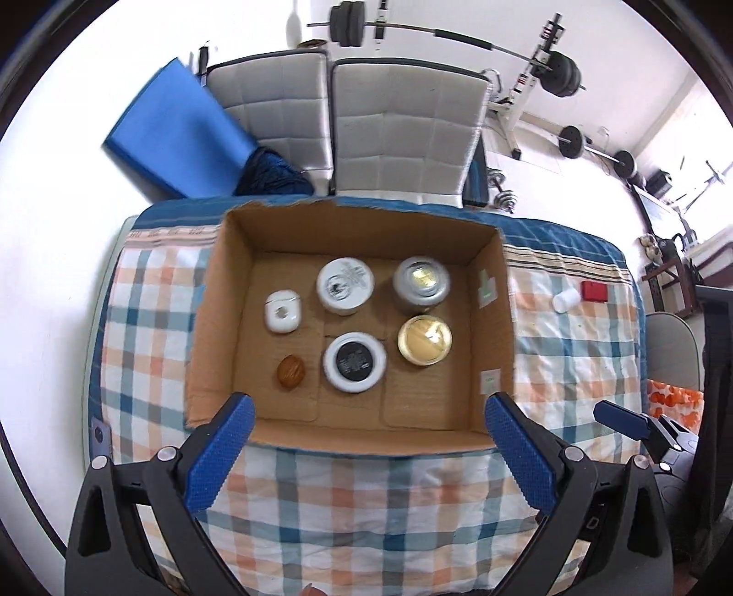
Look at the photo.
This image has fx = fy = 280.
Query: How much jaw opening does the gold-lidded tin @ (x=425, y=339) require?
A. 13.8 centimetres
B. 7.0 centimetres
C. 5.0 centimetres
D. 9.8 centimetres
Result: B
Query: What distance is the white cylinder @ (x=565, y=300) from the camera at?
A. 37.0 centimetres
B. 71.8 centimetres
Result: A
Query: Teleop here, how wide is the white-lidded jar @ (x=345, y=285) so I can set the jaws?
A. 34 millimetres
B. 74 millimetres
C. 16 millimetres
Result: B
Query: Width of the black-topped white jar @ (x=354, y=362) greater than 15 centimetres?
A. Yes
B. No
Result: B
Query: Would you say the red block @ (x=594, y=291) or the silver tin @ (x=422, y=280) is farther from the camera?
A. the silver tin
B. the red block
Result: B
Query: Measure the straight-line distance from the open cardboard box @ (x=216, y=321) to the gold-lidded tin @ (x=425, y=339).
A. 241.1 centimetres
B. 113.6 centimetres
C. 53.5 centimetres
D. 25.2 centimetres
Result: D
